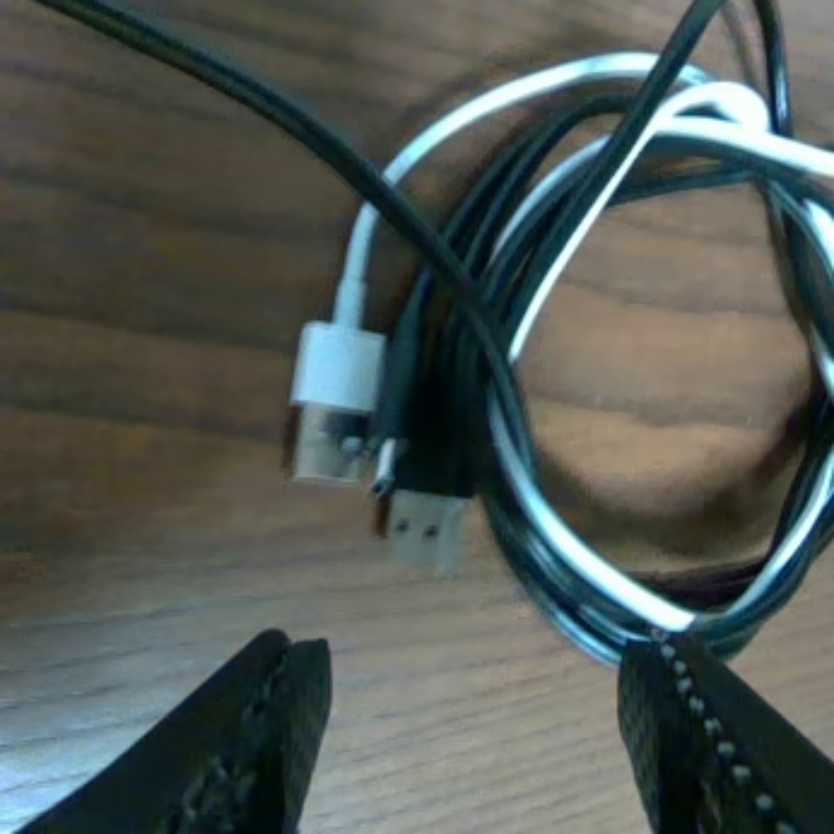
Hey, how wide's the plug located at x=336, y=384 in inches? 0.5
Can u tell how long the plug located at x=336, y=384 is
(Unit: inches) 1.0
